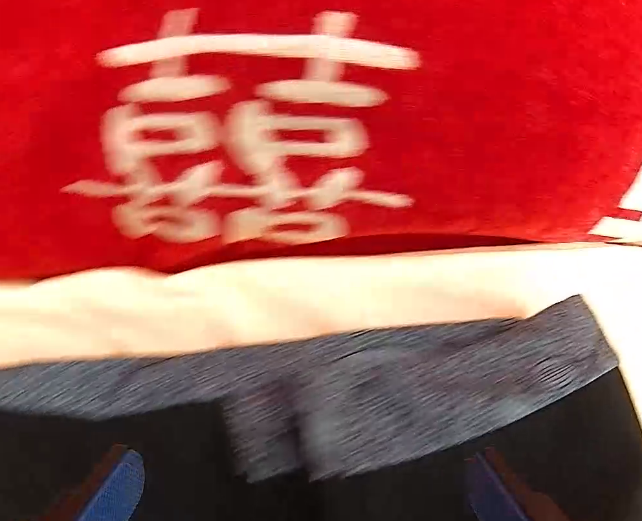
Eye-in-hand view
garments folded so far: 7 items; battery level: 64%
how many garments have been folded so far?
7 items have been folded so far.
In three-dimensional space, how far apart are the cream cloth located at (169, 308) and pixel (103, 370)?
I'd say 66mm.
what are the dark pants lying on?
they're lying on a pale cream cloth that looks like a sheet.
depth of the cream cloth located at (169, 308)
I'd estimate 261mm.
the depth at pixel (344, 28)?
The camera is 181mm from pixel (344, 28).
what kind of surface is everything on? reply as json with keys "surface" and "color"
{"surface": "soft cloth, maybe a bed sheet", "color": "pale cream"}
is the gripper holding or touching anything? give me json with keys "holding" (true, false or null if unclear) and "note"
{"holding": null, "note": "the two tips are over the black fabric, but it's unclear if they touch it"}
